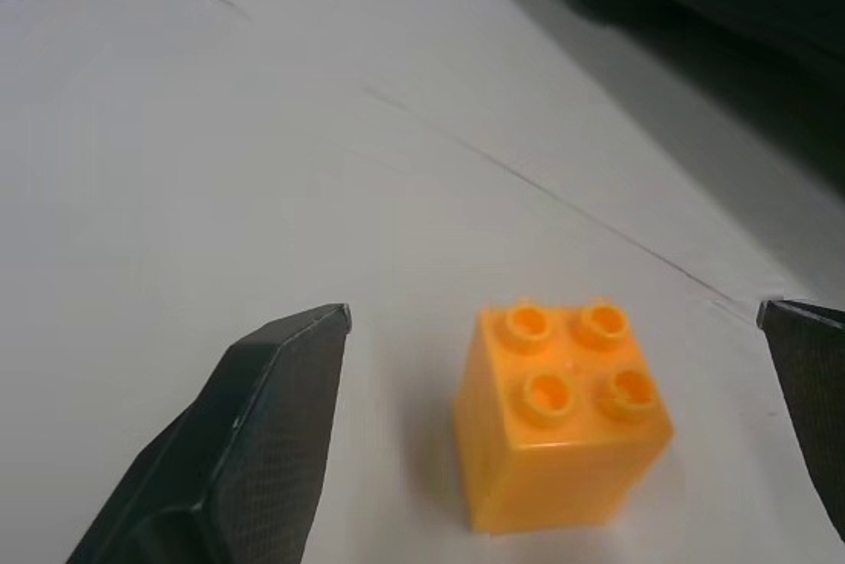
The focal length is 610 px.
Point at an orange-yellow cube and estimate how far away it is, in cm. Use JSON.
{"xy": [562, 422], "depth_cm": 10.7}
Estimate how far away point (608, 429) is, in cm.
10.9
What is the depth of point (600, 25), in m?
0.348
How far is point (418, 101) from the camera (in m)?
0.247
